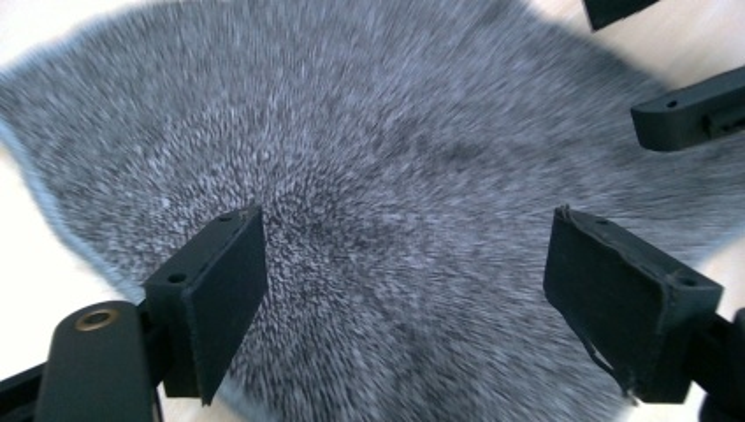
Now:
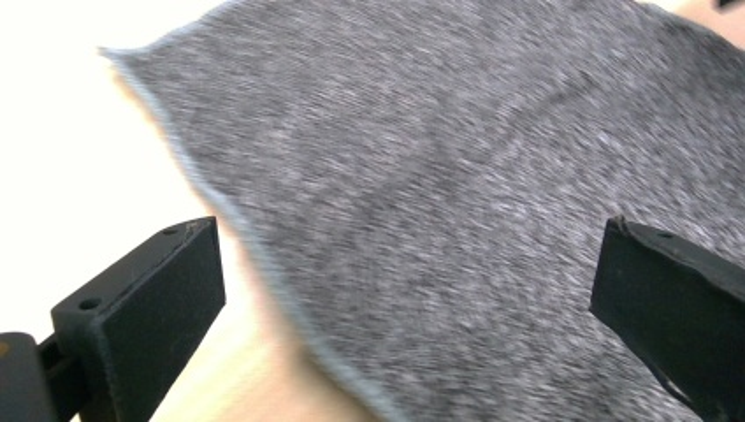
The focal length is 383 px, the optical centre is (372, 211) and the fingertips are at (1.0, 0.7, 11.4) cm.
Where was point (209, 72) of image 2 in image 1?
[81, 96]
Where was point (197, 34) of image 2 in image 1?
[70, 52]
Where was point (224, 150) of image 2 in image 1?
[92, 185]
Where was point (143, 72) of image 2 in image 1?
[3, 100]
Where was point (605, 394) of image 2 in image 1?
out of view
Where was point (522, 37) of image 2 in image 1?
[423, 46]
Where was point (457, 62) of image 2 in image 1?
[353, 74]
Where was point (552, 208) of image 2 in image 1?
[441, 219]
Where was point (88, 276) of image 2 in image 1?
out of view
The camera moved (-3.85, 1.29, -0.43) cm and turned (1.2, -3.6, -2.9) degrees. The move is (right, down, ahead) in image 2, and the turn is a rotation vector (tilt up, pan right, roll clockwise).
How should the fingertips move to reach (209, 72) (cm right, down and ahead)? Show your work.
In image 1: (81, 96)
Lens distortion: small
Corrected for the turn = (81, 96) rotated by (-1.2, 3.6, 2.9) degrees = (124, 96)
Shift in x = 124 − 209 = -85 px
Pixels from centre = 124 − 372 = -248 px
Depth = (focal length × move right − pixels from centre × move ahead) / shift = (383 × (-3.85) − (-248) × (-0.43)) / (-85) = (-1474.55 − 106.64) / (-85) = -1581.19 / (-85) = 18.6 cm
Right of the camera = (x − centre x) × depth / focal length = (209 − 372) × 18.6 / 383 = -7.9 cm
Down from the camera = (y − centre y) × depth / focal length = (72 − 211) × 18.6 / 383 = -6.8 cm
Offset = (right, down, depth) − fingertips = (-7.9, -6.8, 18.6) − (1.0, 0.7, 11.4) = (-8.9, -7.5, 7.2) cm
Would closing now pinch that exact spot? no
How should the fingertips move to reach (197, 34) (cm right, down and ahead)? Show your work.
In image 1: (70, 52)
Lens distortion: small
Corrected for the turn = (70, 52) rotated by (-1.2, 3.6, 2.9) degrees = (117, 55)
Shift in x = 117 − 197 = -80 px
Pixels from centre = 117 − 372 = -255 px
Depth = (focal length × move right − pixels from centre × move ahead) / shift = (383 × (-3.85) − (-255) × (-0.43)) / (-80) = (-1474.55 − 109.65) / (-80) = -1584.2 / (-80) = 19.8 cm
Right of the camera ≈ -9.1 cm
Down from the camera ≈ -9.3 cm
Offset = (right, down, depth) − fingertips = (-9.1, -9.3, 19.8) − (1.0, 0.7, 11.4) = (-10.1, -10.0, 8.4) cm
Would closing now pinch that exact spot? no
